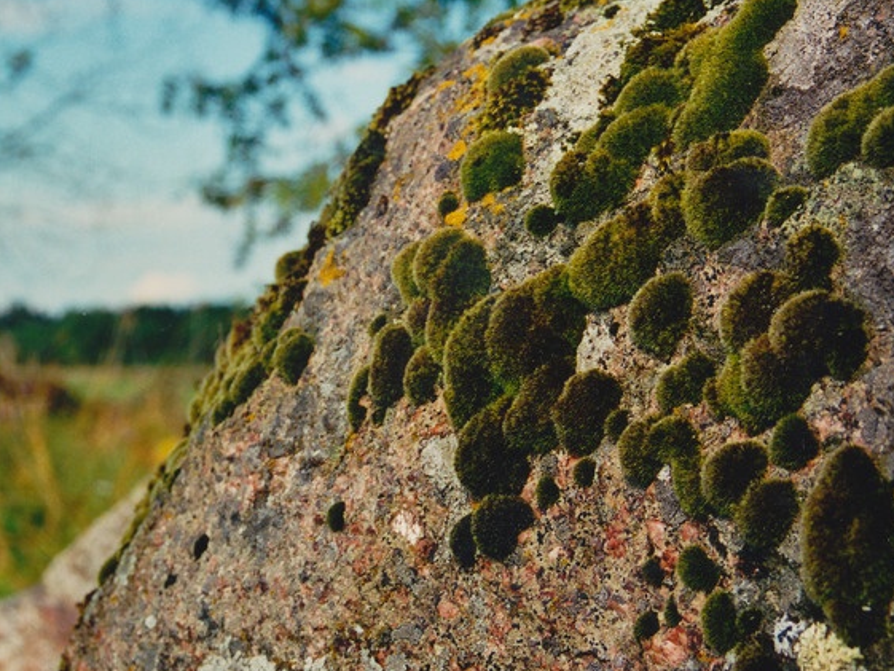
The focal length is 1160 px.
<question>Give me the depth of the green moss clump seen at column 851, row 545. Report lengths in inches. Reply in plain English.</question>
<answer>Along the camera's viewing axis, the green moss clump seen at column 851, row 545 is 17 inches out.</answer>
